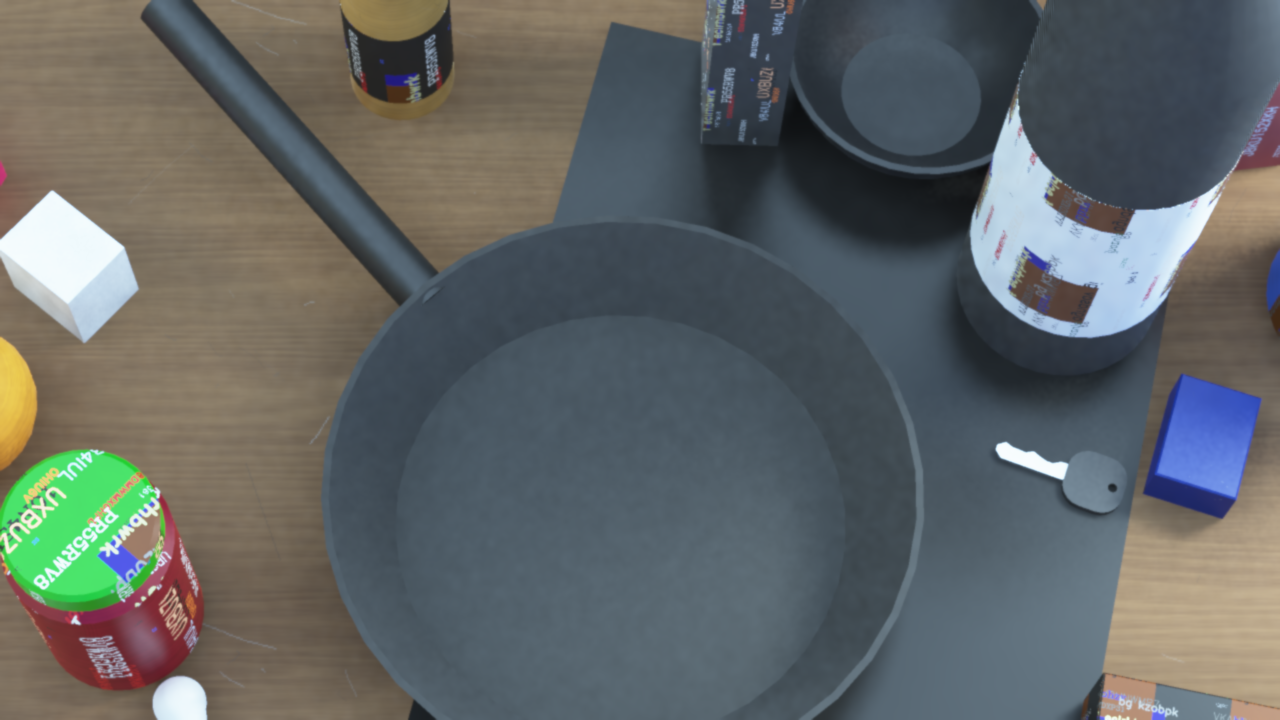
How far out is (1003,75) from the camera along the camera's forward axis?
1.11m

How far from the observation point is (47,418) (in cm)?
104.7

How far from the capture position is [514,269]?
41.14 inches

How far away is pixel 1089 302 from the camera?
3.289ft

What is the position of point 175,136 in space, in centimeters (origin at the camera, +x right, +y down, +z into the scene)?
(-20.5, -9.8, 110.3)

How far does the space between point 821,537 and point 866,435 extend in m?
0.05

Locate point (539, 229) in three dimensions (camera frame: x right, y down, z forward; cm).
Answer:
(-4.2, -5.4, 103.9)

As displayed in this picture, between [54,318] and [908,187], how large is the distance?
374 mm

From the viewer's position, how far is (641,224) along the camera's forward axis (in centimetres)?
104.3

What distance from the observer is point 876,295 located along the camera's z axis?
1082 millimetres

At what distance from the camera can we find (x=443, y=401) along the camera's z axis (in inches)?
41.39

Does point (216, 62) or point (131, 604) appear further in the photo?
point (216, 62)

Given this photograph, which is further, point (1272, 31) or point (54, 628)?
point (54, 628)

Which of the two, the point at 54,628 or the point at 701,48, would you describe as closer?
the point at 54,628

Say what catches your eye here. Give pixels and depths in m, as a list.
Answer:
- jar (101, 569): 0.903 m
- key (1077, 477): 1.048 m

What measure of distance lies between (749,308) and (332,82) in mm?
219

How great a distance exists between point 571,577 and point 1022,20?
32.1 centimetres

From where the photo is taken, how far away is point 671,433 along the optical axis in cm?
104.9
